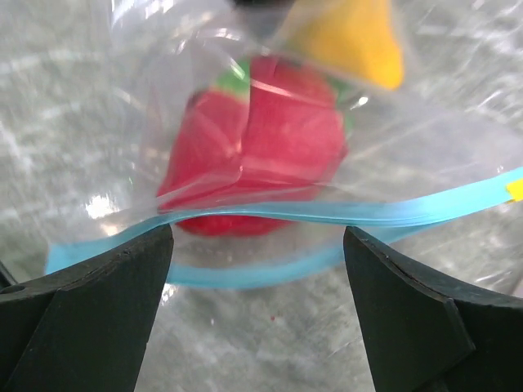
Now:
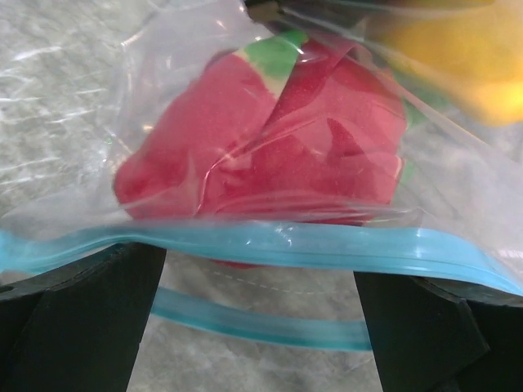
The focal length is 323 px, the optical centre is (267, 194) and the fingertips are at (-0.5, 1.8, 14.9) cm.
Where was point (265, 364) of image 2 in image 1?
[262, 355]
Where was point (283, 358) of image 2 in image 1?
[277, 348]
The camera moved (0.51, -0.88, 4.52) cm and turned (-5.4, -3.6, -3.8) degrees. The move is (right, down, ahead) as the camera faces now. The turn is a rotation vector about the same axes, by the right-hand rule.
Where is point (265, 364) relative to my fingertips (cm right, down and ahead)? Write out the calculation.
In image 1: (262, 355)
Lens distortion: small
With the camera's turn undone = (262, 355) rotated by (5.4, 3.6, 3.8) degrees = (273, 319)
Shift in y = 319 − 364 = -45 px
Pixels from centre = 319 − 194 = 125 px
Depth = (focal length × move down − pixels from centre × move ahead) ÷ shift = (323 × (-0.88) − 125 × 4.52) ÷ (-45) = (-284.24 − 565) ÷ (-45) = -849.24 ÷ (-45) = 18.9 cm
Right of the camera ≈ -0.1 cm
Down from the camera ≈ 10.1 cm
From the fingertips = (right, down, depth) − fingertips = (-0.1, 10.1, 18.9) − (-0.5, 1.8, 14.9) = (0.4, 8.3, 4.0) cm
Between the fingers? no
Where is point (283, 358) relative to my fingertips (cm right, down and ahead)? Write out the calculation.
In image 1: (277, 348)
Lens distortion: small
With the camera's turn undone = (277, 348) rotated by (5.4, 3.6, 3.8) degrees = (288, 313)
Shift in y = 313 − 358 = -45 px
Pixels from centre = 313 − 194 = 119 px
Depth = (focal length × move down − pixels from centre × move ahead) ÷ shift = (323 × (-0.88) − 119 × 4.52) ÷ (-45) = (-284.24 − 537.88) ÷ (-45) = -822.12 ÷ (-45) = 18.3 cm
Right of the camera = (x − centre x) × depth ÷ focal length = (283 − 267) × 18.3 ÷ 323 = 0.9 cm
Down from the camera = (y − centre y) × depth ÷ focal length = (358 − 194) × 18.3 ÷ 323 = 9.3 cm
From the fingertips = (right, down, depth) − fingertips = (0.9, 9.3, 18.3) − (-0.5, 1.8, 14.9) = (1.4, 7.5, 3.4) cm
Between the fingers? no
